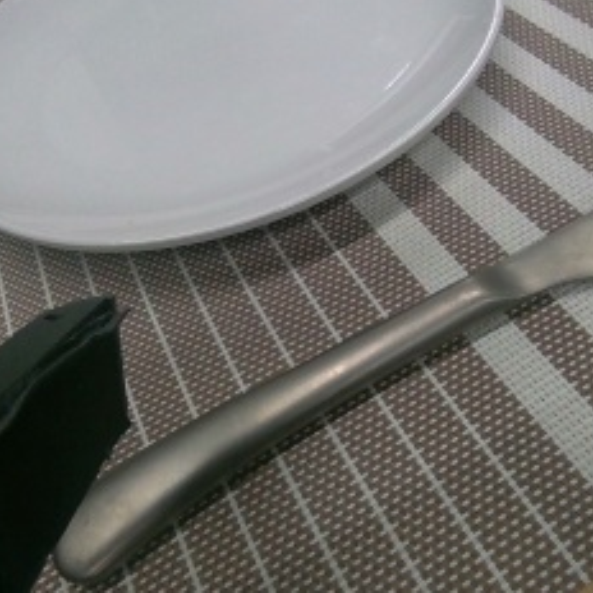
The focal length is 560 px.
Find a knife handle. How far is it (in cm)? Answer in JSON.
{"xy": [167, 476], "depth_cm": 11.8}
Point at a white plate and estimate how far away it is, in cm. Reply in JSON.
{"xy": [164, 108], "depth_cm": 19.1}
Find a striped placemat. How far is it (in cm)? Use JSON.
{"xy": [474, 484], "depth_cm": 11.1}
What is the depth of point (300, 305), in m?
0.14
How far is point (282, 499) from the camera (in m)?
0.12
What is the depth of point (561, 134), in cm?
15.7
